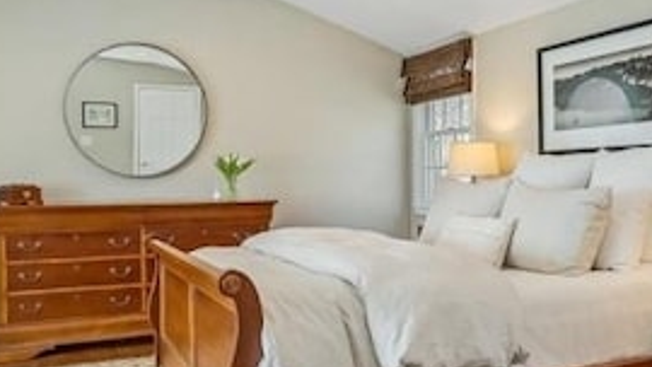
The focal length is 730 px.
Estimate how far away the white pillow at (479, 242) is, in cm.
333.6
